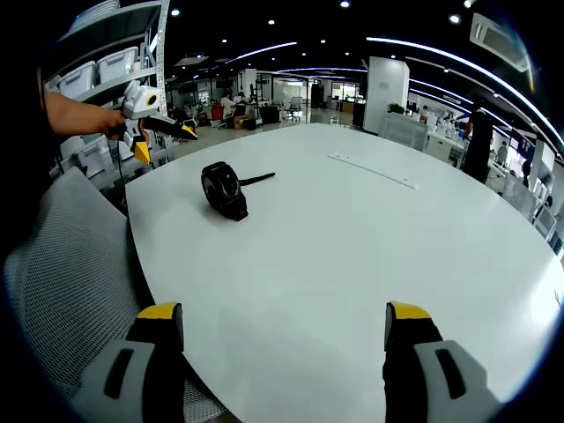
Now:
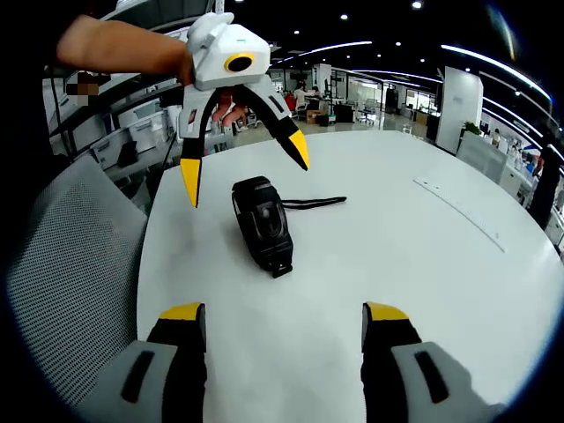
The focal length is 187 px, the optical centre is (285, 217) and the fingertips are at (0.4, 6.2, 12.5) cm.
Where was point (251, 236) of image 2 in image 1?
[218, 197]
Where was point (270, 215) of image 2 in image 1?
[231, 178]
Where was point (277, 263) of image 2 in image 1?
[238, 211]
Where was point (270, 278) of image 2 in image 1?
[235, 222]
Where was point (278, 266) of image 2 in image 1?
[239, 212]
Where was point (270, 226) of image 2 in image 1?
[231, 184]
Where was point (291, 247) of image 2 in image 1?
[244, 200]
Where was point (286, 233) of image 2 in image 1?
[240, 192]
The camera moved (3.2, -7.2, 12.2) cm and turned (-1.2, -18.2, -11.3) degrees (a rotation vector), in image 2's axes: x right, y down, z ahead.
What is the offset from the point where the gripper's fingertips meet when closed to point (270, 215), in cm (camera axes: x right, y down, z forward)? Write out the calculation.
In image 1: (231, 178)
Lens distortion: too large to triangulate
Estimated depth: about 17.9 cm
Right of the camera = (x - centre x) * depth / focal length = (270 - 285) * 17.9 / 187 = -1.4 cm
Down from the camera = (y - centre y) * depth / focal length = (215 - 217) * 17.9 / 187 = -0.2 cm
Offset = (right, down, depth) - fingertips = (-1.4, -0.2, 17.9) - (0.4, 6.2, 12.5) = (-1.8, -6.4, 5.4) cm
Would the fingertips close on that exact spot? no
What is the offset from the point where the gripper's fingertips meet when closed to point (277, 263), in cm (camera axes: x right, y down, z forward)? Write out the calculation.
In image 1: (238, 211)
Lens distortion: small
Corrected for the turn = (238, 211) rotated by (1.2, 18.2, 11.3) degrees = (300, 204)
Shift in y = 204 - 263 = -59 px
Pixels from centre = 204 - 217 = -13 px
Depth = (focal length * move down - pixels from centre * move ahead) / shift = (187 * (-7.2) - (-13) * 12.2) / (-59) = (-1346.4 - (-158.6)) / (-59) = -1187.8 / (-59) = 20.1 cm
Right of the camera: about -0.8 cm
Down from the camera: about 5.2 cm
Offset = (right, down, depth) - fingertips = (-0.8, 5.2, 20.1) - (0.4, 6.2, 12.5) = (-1.2, -1.0, 7.6) cm
Would the fingertips close on that exact spot? no
